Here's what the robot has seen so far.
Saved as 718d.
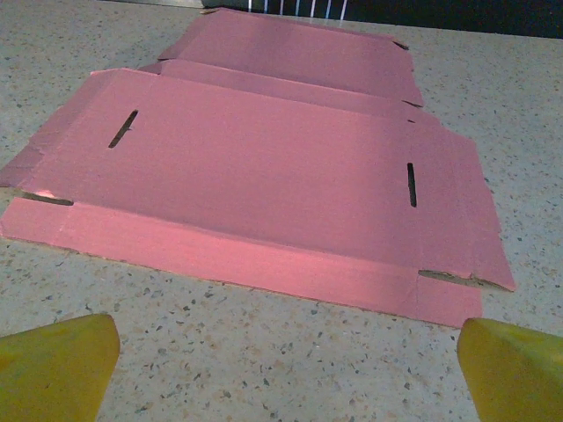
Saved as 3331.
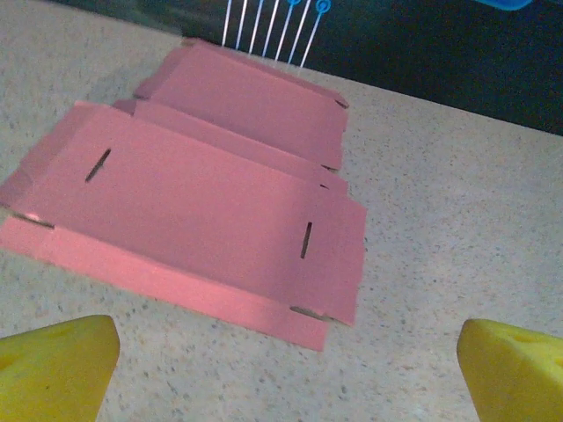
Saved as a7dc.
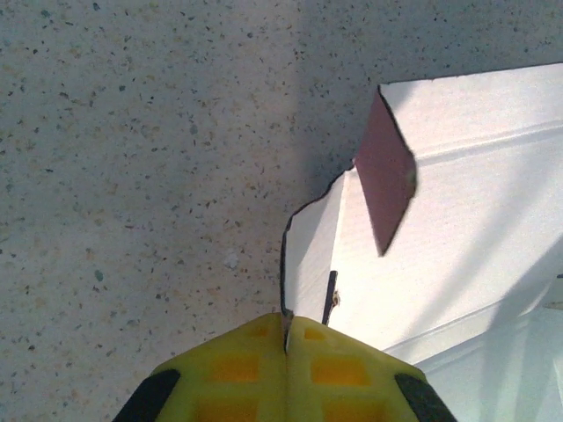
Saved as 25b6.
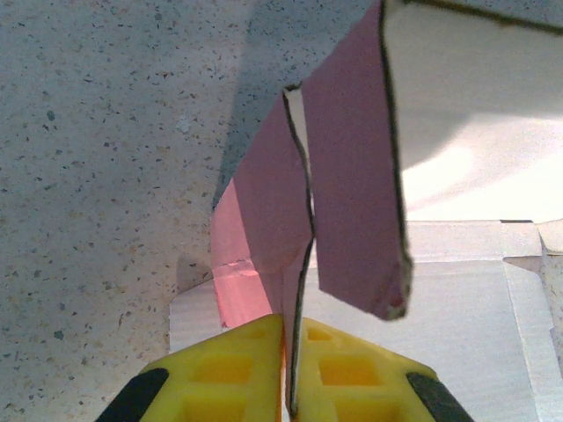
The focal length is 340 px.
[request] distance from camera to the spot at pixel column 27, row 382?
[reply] ~0.140m
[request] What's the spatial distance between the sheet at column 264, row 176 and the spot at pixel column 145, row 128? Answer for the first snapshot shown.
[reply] ~0.092m
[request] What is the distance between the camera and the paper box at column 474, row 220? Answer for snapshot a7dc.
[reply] ~0.178m
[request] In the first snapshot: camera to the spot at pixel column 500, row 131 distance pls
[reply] ~0.291m
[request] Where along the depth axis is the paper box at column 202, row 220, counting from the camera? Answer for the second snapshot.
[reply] ~0.303m
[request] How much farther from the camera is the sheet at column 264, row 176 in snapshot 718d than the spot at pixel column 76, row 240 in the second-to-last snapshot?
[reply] 0.066m
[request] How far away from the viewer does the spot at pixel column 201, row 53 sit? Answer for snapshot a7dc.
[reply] ~0.180m
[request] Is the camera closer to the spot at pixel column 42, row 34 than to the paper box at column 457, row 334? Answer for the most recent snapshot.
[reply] Yes
